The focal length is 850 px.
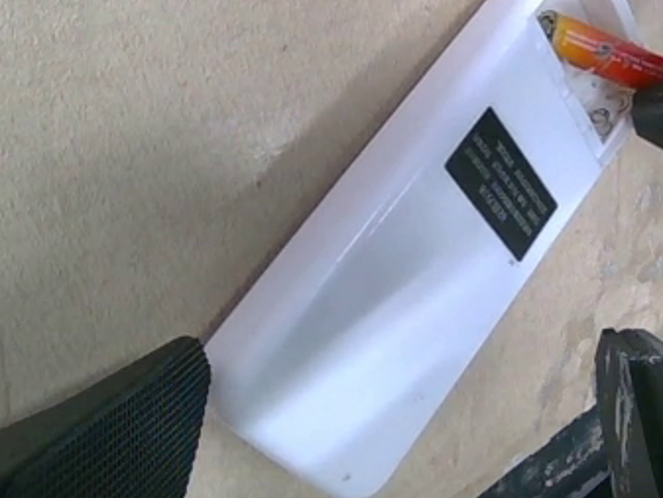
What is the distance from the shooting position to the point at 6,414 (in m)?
0.161

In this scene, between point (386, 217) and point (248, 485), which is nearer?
point (386, 217)

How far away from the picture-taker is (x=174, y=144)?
0.163 meters

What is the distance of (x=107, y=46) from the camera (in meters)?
0.153

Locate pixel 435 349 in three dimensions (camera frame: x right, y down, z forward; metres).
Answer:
(0.023, 0.022, 0.184)

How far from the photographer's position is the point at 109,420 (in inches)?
4.24

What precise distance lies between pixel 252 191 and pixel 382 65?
0.039m

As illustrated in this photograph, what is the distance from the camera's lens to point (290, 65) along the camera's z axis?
0.562ft

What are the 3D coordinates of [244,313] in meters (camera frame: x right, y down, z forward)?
(-0.015, 0.012, 0.164)

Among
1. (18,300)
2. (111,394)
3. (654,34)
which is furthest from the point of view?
(654,34)

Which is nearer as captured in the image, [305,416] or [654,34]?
[305,416]

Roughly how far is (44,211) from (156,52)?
34mm

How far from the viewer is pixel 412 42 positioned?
184 mm

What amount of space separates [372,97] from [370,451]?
76mm

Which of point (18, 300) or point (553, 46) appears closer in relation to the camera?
point (18, 300)

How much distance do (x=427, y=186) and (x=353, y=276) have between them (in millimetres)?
24

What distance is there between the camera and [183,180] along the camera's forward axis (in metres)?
0.166

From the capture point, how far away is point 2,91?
0.482 feet

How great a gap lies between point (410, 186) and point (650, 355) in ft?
0.214

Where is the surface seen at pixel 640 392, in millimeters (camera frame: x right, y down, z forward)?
(44, 21, 117)

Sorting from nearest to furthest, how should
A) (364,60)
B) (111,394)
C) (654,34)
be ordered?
(111,394)
(364,60)
(654,34)

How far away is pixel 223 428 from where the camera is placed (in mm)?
184

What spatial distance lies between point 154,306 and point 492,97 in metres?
0.081
